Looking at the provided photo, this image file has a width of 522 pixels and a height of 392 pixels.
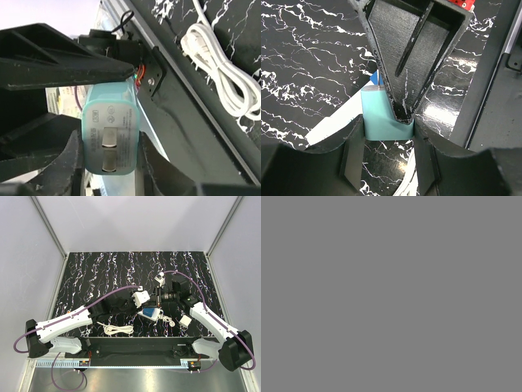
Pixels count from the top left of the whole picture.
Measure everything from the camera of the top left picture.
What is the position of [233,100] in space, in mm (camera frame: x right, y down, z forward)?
(125, 3, 321)

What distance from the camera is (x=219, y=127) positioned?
38.9 centimetres

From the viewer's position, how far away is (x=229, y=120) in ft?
1.211

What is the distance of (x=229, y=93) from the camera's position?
328mm

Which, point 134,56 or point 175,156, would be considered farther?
point 134,56

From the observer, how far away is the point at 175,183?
72 mm

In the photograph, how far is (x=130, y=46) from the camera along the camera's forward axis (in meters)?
0.527

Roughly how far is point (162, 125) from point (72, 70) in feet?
1.264

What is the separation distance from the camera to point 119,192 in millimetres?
688

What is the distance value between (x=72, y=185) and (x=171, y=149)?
41.9cm

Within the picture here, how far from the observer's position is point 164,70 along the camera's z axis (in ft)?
1.611

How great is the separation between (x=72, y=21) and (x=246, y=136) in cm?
63.6

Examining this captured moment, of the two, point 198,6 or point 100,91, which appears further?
point 198,6

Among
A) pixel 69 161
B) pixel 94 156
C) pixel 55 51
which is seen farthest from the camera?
pixel 55 51

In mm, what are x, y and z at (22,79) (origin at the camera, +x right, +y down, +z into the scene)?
(-56, -10, 130)

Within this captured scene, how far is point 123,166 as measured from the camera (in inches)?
5.03

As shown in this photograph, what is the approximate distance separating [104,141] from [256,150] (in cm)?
27.5
